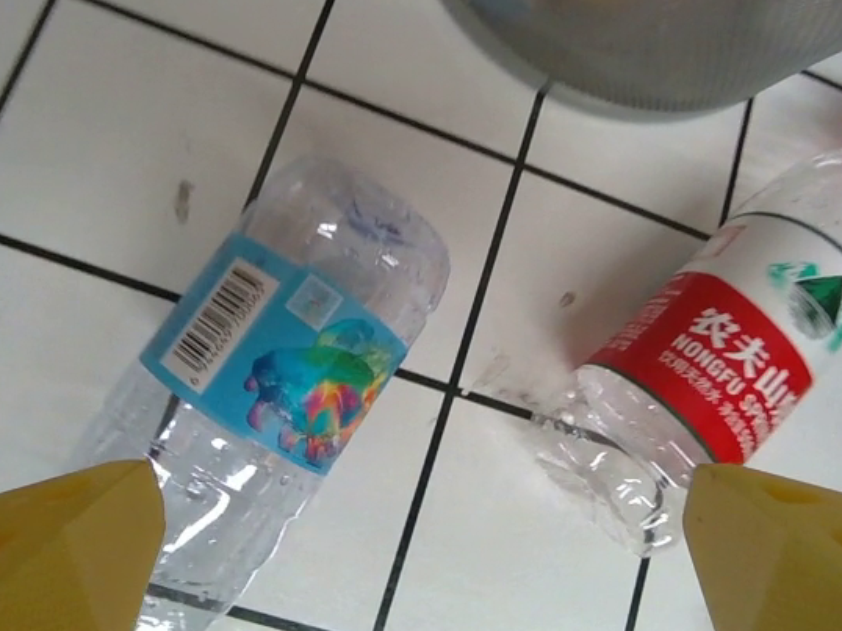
Estimate the distance from the camera to the blue label at (266,348). Measure in centimeters.
=> 17.1
Relative to the hand, does the blue label at (266,348) fall on the left or right?
=> left
